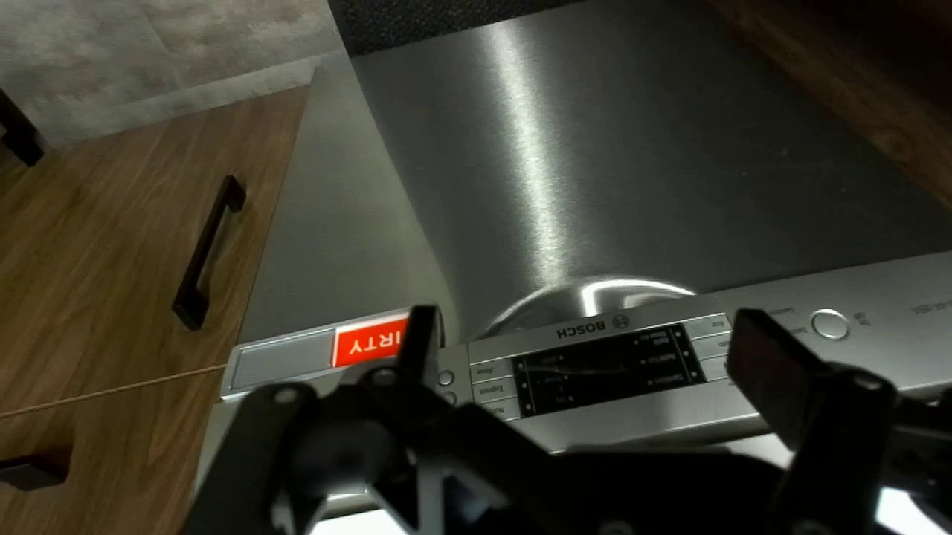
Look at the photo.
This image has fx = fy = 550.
Operator: To widen the gap between the larger round button at (831, 325) and the dark display by moving only the larger round button at (831, 325), should it be shoved left or right in the image?
Robot: Right.
Operator: Of two statements, 'the larger round button at (831, 325) is left of the centre' and 'the larger round button at (831, 325) is right of the centre', which is true, the first or the second?
Robot: The second.
Operator: Hooking the dark display and towing it leftward across the picture would take it which way, toward the centre or away from the centre?
Robot: Toward the centre.
